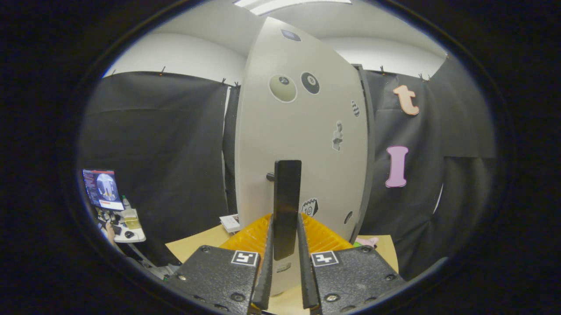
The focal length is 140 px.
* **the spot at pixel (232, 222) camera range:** 0.74 m
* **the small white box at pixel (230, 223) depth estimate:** 0.72 m
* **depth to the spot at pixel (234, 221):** 0.75 m
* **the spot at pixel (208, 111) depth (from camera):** 1.08 m
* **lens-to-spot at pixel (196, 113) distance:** 0.99 m
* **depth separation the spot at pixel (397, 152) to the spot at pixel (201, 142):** 0.33 m
